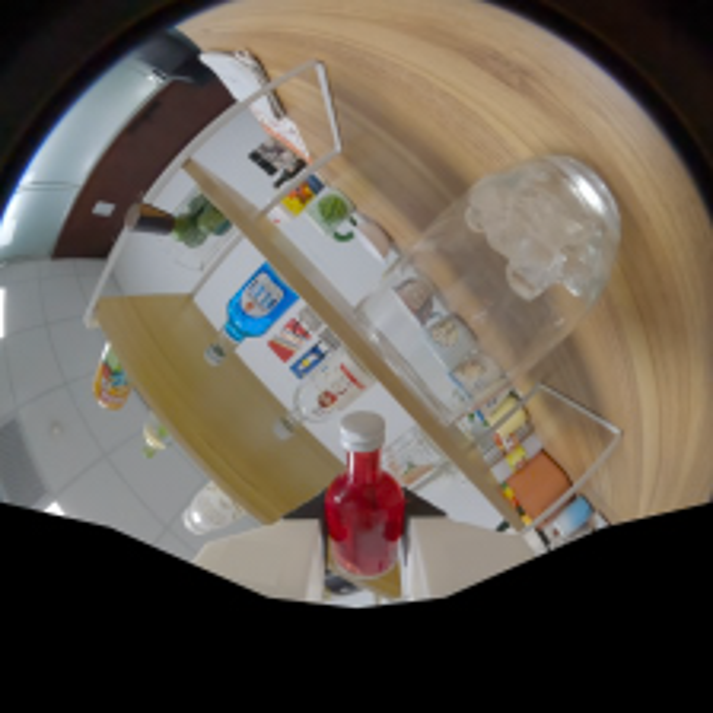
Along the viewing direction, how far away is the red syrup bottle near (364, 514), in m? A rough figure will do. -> 0.10 m
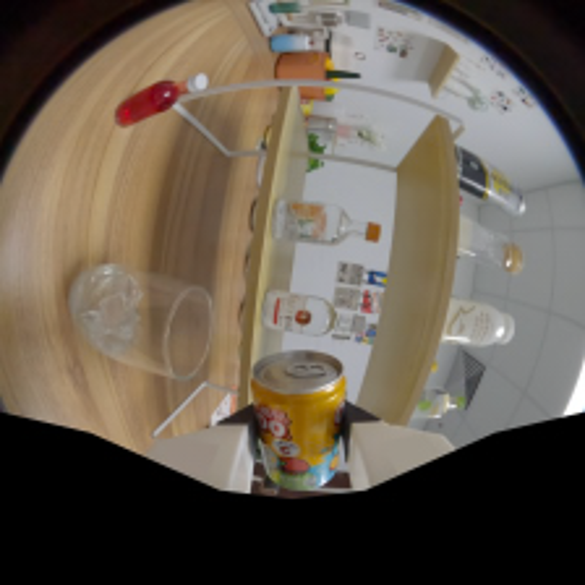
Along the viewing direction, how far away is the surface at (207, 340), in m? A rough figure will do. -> 0.16 m
